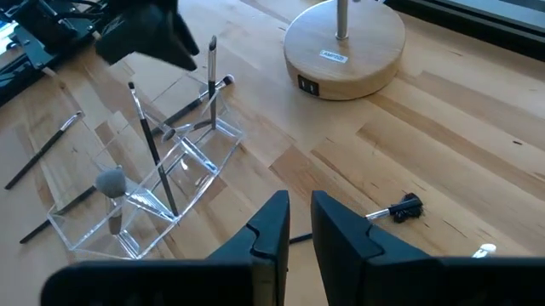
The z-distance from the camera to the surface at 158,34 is 259 mm.
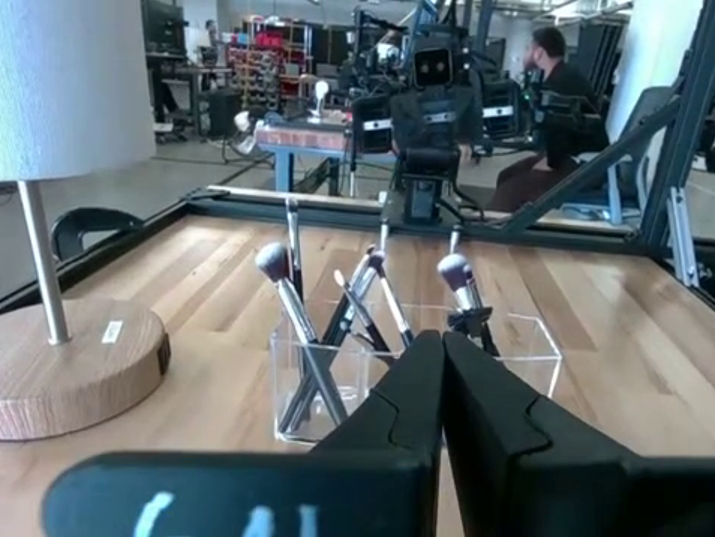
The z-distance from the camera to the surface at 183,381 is 389 mm.
